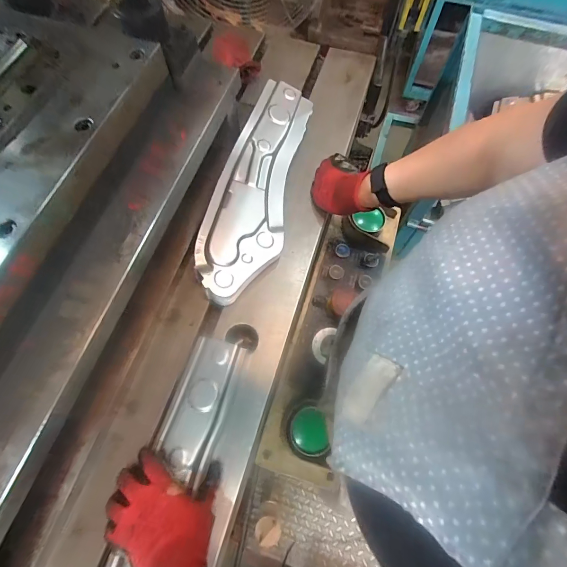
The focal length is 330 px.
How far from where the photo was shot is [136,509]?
0.37 metres

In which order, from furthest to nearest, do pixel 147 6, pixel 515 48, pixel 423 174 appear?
pixel 515 48, pixel 147 6, pixel 423 174

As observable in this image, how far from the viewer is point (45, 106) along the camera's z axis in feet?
1.28

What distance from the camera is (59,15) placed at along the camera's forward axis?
500mm

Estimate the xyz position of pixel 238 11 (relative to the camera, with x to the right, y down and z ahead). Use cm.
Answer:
(-31.0, -188.2, 226.7)

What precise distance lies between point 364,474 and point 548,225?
17.0 cm

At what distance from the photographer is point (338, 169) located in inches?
21.53

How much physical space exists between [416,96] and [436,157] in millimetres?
2288

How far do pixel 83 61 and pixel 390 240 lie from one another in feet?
1.89

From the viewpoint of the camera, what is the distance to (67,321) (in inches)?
14.97

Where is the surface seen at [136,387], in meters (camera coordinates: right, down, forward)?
(-0.221, 0.156, 0.490)

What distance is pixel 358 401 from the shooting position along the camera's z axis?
0.724 ft

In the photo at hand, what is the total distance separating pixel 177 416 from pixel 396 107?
99.72 inches

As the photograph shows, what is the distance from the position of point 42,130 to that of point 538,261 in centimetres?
49.3

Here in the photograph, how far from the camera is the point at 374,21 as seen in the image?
221.7 centimetres

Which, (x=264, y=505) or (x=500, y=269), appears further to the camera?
(x=264, y=505)

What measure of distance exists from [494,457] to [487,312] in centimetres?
7.2

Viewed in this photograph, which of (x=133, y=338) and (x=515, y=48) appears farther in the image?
(x=515, y=48)

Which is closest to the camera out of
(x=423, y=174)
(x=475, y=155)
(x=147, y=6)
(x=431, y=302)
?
(x=431, y=302)

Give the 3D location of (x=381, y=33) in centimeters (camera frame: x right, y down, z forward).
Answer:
(67.5, -172.9, 226.4)

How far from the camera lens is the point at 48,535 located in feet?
1.32

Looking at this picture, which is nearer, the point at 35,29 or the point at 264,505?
the point at 35,29

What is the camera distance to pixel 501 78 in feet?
3.47
